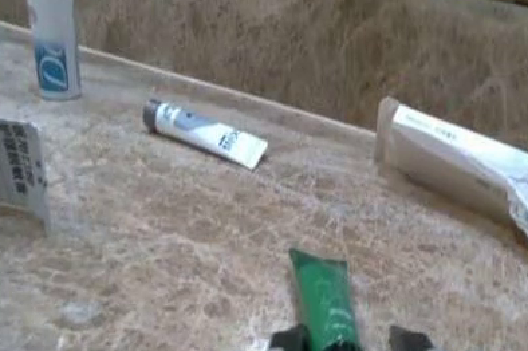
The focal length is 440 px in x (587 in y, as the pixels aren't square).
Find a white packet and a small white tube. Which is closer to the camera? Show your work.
White packet: pixel (481, 174), depth ≈ 35.0 cm
Small white tube: pixel (207, 131), depth ≈ 39.0 cm
Depths: 35.0 < 39.0
Answer: white packet
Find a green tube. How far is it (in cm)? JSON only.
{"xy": [327, 310], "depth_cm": 21.0}
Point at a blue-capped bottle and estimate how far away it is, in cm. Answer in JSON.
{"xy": [51, 0], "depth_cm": 40.7}
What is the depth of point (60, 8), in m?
0.414
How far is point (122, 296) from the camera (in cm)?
23.7
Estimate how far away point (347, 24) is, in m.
0.468
